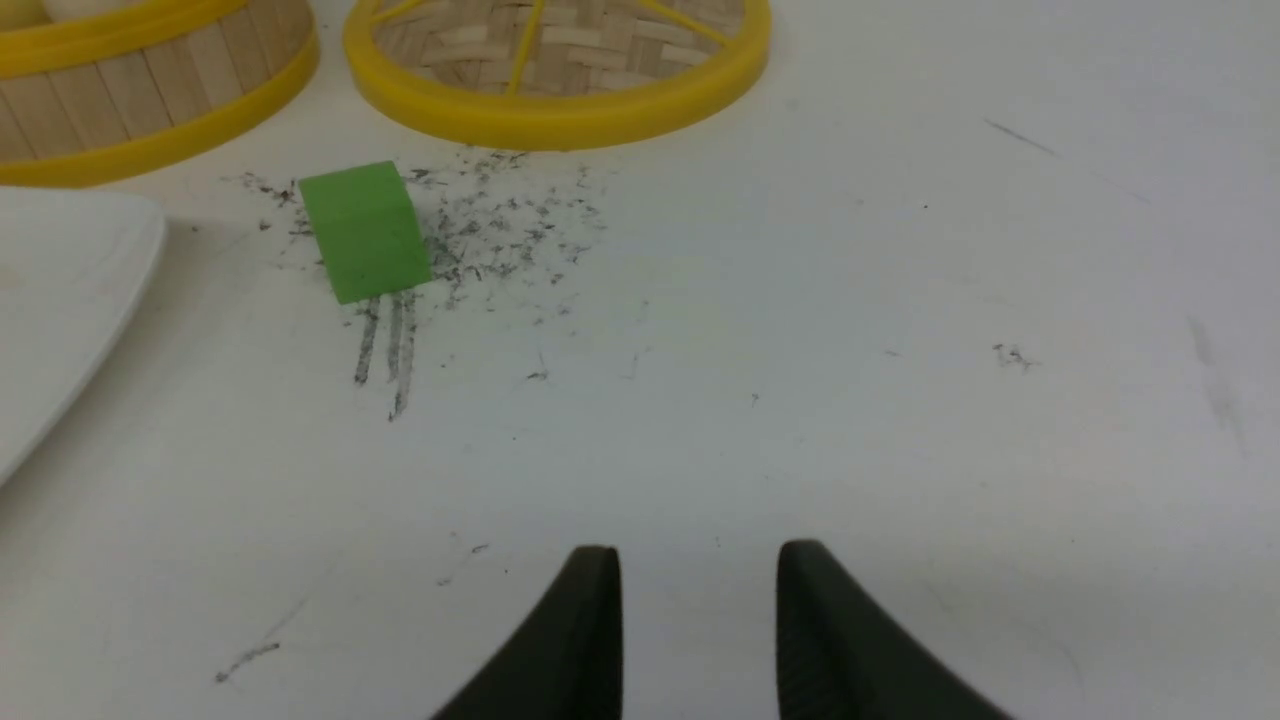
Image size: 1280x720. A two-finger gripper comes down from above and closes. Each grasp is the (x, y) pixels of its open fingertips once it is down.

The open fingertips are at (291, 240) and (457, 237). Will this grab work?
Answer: Yes

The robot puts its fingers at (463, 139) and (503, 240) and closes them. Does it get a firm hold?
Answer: No

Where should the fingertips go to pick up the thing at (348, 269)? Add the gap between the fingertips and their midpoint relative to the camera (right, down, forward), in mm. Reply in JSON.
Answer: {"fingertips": [[292, 270], [446, 233]], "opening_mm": 58, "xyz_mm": [-110, -48, 346]}

